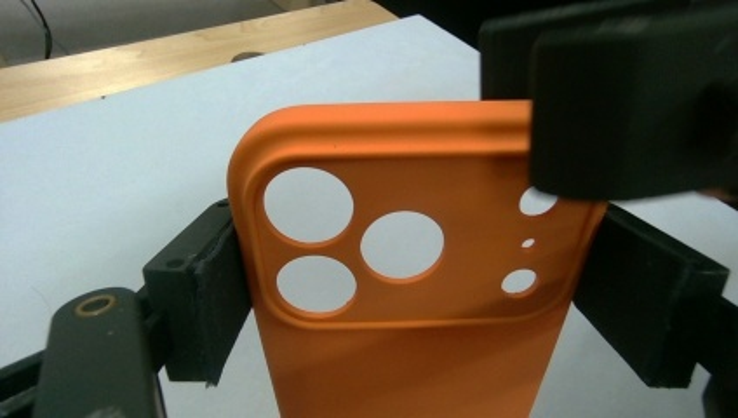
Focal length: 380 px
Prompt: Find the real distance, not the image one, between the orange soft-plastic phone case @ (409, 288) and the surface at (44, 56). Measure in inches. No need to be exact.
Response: around 69 in

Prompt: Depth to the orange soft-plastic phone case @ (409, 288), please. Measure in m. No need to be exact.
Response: around 0.07 m

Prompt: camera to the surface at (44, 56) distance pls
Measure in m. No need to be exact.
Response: around 1.30 m

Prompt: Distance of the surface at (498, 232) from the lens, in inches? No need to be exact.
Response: around 3 in

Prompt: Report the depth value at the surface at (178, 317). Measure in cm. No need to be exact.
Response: around 6 cm

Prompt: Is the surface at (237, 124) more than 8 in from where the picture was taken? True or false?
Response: true

